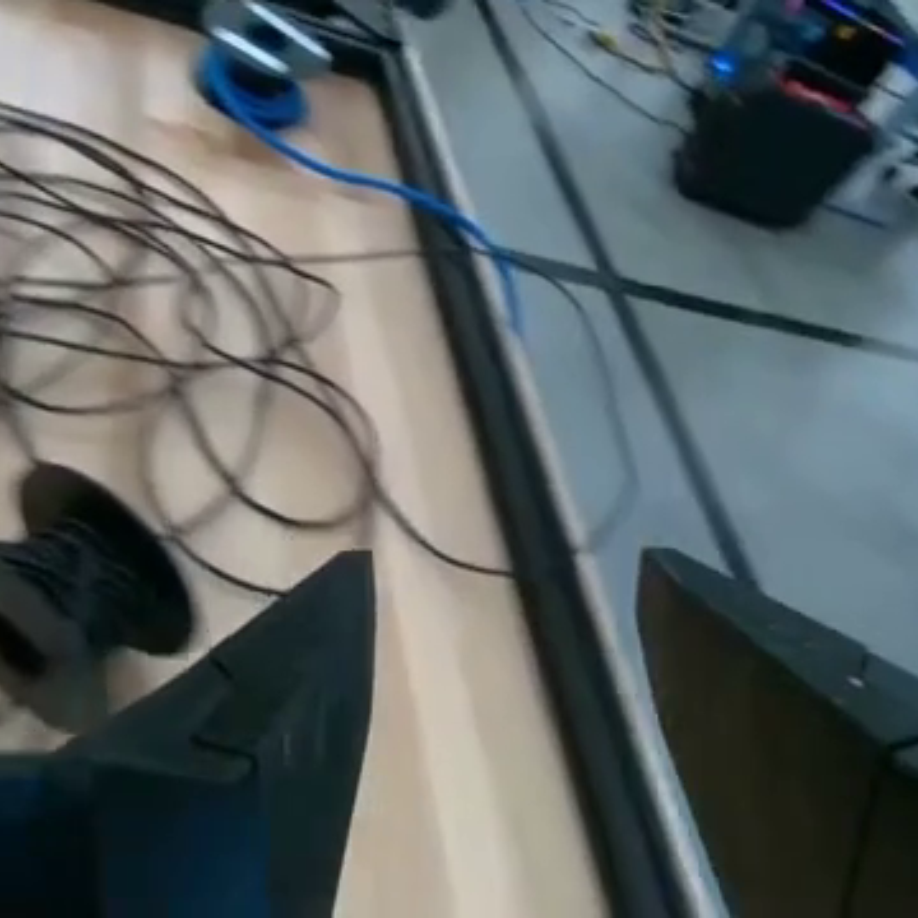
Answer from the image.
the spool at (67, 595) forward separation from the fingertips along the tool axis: 8.4 centimeters
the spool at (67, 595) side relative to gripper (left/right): left
